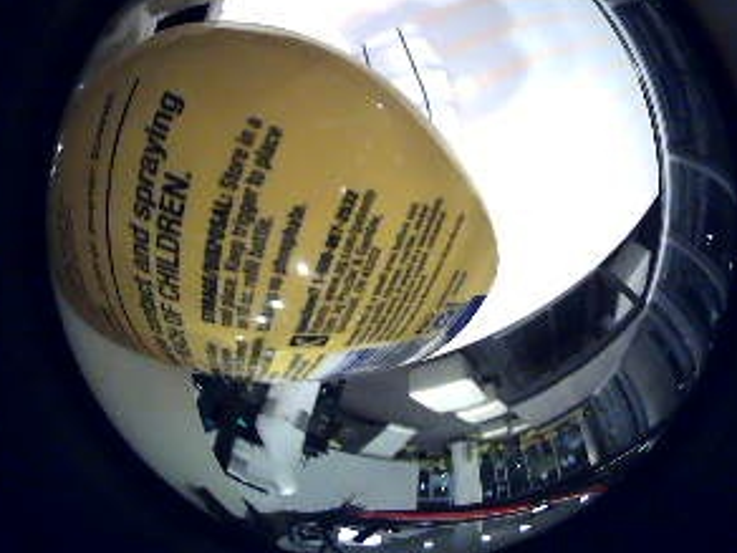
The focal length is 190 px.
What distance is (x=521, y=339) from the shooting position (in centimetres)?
146.0

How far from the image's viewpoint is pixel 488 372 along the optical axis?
1.798 metres

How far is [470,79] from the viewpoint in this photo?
13.4cm

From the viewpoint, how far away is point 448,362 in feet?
5.020

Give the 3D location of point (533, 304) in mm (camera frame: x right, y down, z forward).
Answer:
(350, 86, 327)

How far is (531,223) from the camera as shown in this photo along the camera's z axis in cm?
23.4

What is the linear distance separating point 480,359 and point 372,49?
7.210ft

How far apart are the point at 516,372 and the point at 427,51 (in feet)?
9.067

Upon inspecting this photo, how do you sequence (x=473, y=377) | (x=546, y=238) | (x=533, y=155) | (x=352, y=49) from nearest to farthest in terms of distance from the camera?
(x=352, y=49), (x=533, y=155), (x=546, y=238), (x=473, y=377)

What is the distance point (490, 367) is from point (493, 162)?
222.4 centimetres

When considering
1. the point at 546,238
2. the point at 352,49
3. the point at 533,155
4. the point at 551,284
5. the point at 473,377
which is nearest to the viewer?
the point at 352,49

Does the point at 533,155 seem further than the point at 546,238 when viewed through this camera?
No

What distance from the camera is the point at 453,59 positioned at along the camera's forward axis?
0.121 metres

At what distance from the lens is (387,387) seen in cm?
202.2

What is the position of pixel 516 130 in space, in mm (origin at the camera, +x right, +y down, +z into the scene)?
(209, -195, 160)

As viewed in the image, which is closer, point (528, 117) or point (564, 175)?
point (528, 117)

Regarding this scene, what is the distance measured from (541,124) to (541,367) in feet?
8.668

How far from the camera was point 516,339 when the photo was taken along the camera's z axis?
146.5 cm

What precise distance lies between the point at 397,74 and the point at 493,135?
0.160 metres

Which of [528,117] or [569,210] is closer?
[528,117]

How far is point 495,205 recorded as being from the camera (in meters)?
0.232

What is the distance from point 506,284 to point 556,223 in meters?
0.148

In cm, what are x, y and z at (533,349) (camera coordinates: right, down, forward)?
(166.4, 91.9, 154.5)
